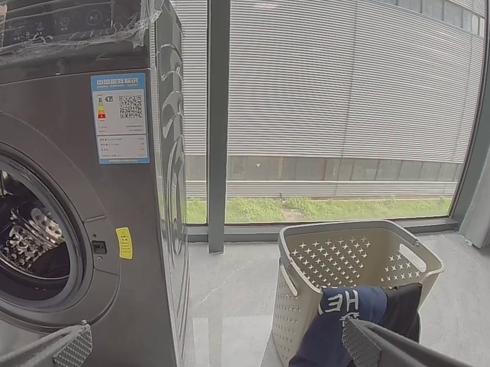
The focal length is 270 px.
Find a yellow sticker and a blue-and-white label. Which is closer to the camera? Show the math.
Yellow sticker: pixel (124, 236), depth ≈ 36.8 cm
Blue-and-white label: pixel (117, 95), depth ≈ 29.2 cm
Depths: 29.2 < 36.8
Closer to the camera: blue-and-white label
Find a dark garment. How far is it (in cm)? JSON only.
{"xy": [320, 360], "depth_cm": 45.8}
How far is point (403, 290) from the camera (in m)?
0.471
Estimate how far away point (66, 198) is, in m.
0.357
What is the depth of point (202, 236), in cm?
118.7
